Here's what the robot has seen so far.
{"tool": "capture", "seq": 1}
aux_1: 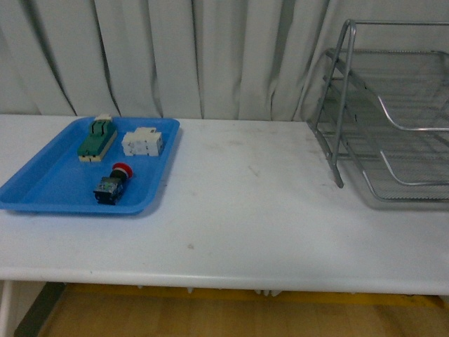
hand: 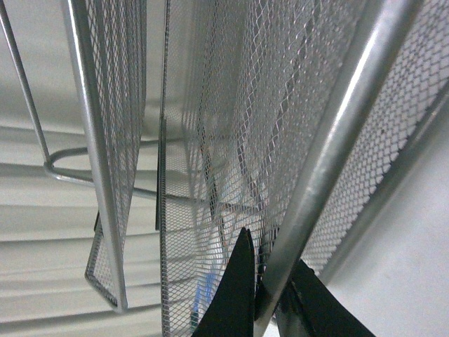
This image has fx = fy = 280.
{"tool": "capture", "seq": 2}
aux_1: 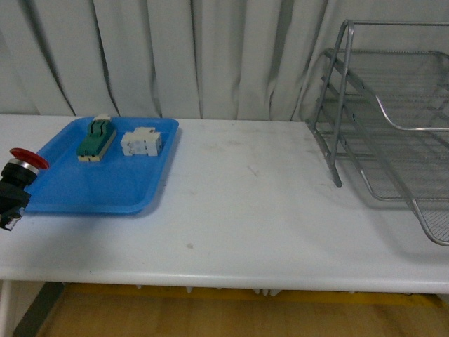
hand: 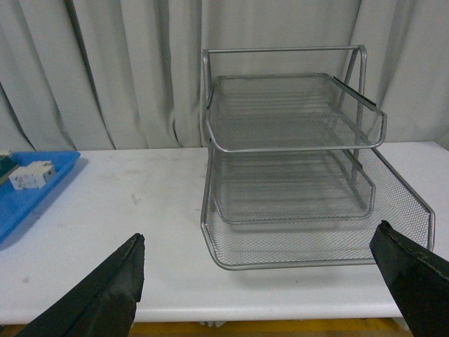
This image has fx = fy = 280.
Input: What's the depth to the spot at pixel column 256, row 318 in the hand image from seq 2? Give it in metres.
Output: 0.359 m
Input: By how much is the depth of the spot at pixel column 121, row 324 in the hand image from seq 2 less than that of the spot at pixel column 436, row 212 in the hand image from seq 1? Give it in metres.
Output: 0.057 m
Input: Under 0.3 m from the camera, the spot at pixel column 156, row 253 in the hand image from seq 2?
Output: no
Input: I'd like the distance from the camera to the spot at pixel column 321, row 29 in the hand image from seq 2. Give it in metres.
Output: 0.593 m
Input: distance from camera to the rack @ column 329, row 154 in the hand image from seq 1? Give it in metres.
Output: 0.060 m
